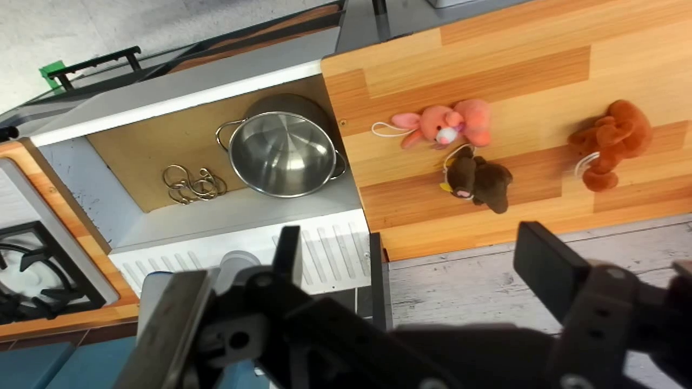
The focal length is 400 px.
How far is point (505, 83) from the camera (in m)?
0.353
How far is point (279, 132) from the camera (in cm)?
45.6
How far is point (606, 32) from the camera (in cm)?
32.5
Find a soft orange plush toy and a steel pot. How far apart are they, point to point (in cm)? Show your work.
Soft orange plush toy: at (618, 136), depth ≈ 32.2 cm
Steel pot: at (282, 152), depth ≈ 47.4 cm
Difference in the image plane ≈ 29.7 cm
Depth difference = 47.4 - 32.2 = 15.2 cm
Distance = sqrt(difference in the image plane^2 + depth difference^2) = sqrt(29.7^2 + 15.2^2) = 33.4 cm
